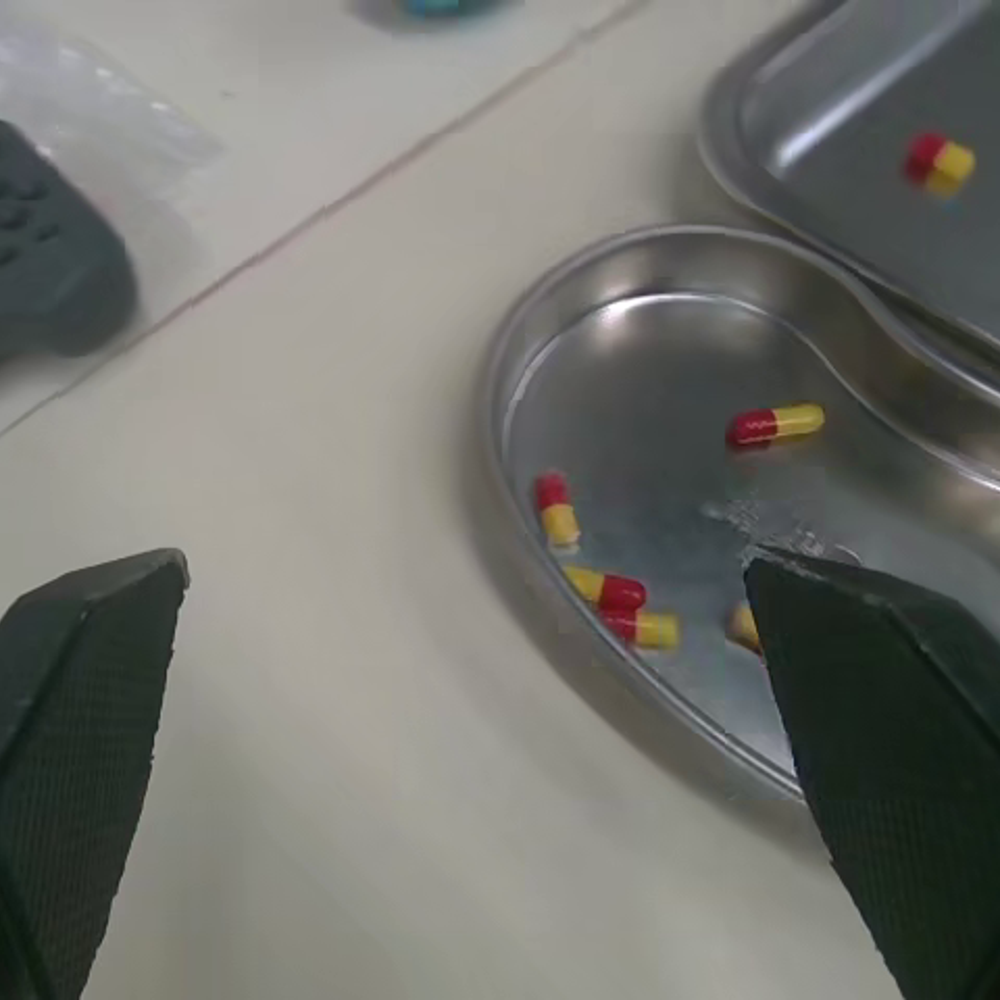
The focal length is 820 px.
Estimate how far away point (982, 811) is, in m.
0.062
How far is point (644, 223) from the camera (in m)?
0.245
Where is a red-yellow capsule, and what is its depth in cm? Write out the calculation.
Position in the image: (755, 428)
Edge pixels: (729, 432), (824, 419)
Size in the image = √((824 − 729)² + (432 − 419)²) = 96 px
True size ≈ 2.4 cm
Depth = focal length × true size ÷ size in the image = 820 × 2.4 ÷ 96 = 20.5 cm
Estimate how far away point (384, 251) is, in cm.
25.8
